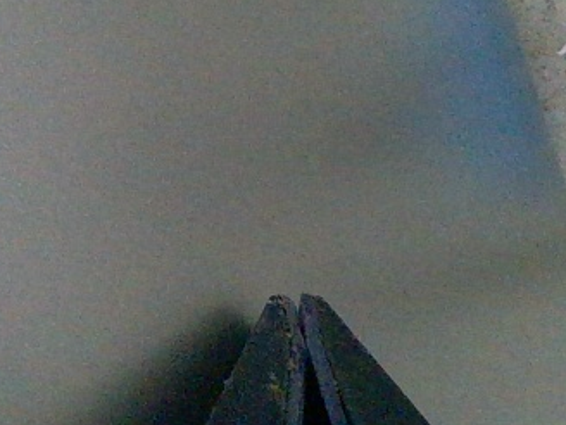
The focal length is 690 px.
<question>Report the depth value at pixel column 169, row 94.</question>
<answer>It's roughly 4.0 in from the lens.</answer>
<question>For this image, determine the depth of pixel column 47, row 182.</question>
<answer>It's roughly 3.4 in from the lens.</answer>
<question>Range to pixel column 344, row 111?</question>
<answer>Depth: 5.3 in.</answer>
<question>How far into the scene is pixel column 159, row 387, counting from the camera?</question>
<answer>Somewhere near 3.7 in.</answer>
